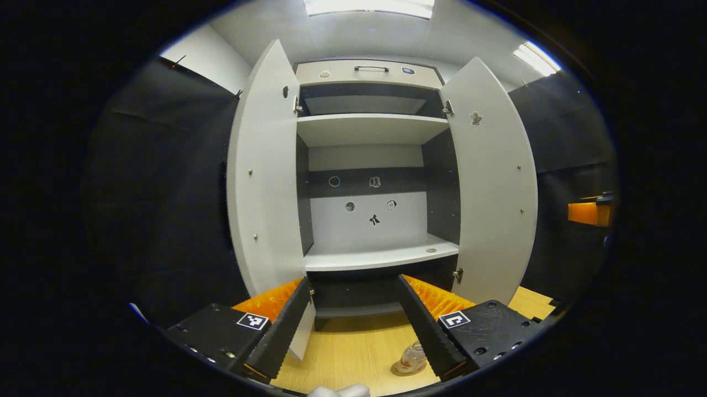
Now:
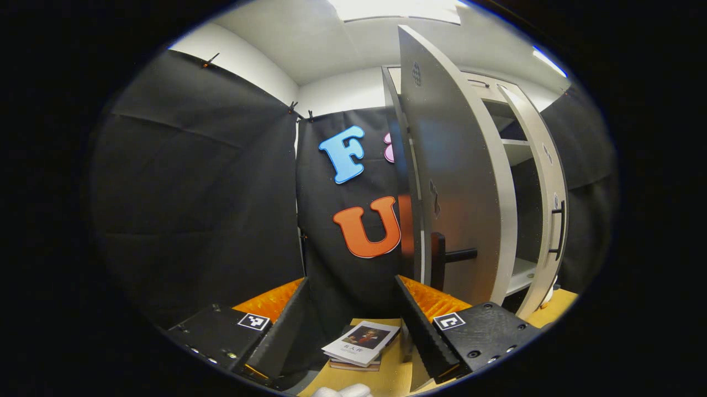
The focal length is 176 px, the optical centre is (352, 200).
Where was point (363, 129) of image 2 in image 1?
hidden
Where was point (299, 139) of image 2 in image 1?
hidden
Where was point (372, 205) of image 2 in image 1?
hidden
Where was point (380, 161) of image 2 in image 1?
hidden
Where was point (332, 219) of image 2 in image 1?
hidden
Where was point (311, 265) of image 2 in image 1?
hidden
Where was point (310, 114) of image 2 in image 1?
hidden
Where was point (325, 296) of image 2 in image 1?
hidden
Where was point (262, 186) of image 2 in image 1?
[204, 163]
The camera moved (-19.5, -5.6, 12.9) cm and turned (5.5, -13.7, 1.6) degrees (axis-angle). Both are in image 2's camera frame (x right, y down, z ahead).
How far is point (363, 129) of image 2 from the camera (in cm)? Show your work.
In image 1: hidden, so can't triangulate
Depth by eye ~ 92.5 cm
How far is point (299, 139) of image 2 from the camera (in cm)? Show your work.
In image 1: hidden, so can't triangulate
Depth by eye ~ 96.4 cm
